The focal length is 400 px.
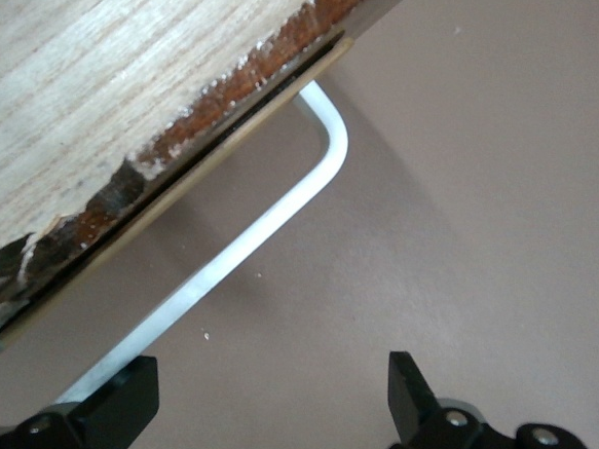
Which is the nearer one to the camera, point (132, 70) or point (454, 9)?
point (132, 70)

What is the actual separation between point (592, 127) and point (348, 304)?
24.6 cm

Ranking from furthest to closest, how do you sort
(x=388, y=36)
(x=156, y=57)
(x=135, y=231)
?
(x=388, y=36) → (x=135, y=231) → (x=156, y=57)

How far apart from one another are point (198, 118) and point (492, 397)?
0.316 m

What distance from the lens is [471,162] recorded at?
1.002 feet

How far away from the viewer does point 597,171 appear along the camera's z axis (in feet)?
1.058

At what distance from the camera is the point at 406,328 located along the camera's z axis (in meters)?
0.297

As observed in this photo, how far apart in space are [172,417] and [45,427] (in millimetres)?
191

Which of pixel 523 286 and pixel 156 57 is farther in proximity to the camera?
pixel 523 286

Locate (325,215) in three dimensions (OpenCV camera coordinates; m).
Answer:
(0.018, -0.007, 0.288)

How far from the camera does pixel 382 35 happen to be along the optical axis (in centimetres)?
29.4

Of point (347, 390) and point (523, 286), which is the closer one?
point (347, 390)

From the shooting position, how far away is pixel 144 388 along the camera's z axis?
141mm

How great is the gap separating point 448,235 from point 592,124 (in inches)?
6.09

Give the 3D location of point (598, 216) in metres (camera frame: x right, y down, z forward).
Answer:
(0.243, -0.007, 0.323)

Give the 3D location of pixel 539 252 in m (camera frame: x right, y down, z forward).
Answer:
(0.190, 0.022, 0.314)

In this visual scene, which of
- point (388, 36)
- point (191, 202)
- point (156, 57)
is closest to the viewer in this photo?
point (156, 57)

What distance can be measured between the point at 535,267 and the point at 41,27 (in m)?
0.341

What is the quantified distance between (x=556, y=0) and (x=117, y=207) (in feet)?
1.228

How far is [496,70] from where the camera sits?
309 mm

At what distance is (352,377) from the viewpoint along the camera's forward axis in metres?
0.291

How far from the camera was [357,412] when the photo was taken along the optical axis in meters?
0.291

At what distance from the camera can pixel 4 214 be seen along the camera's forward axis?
9.8 centimetres
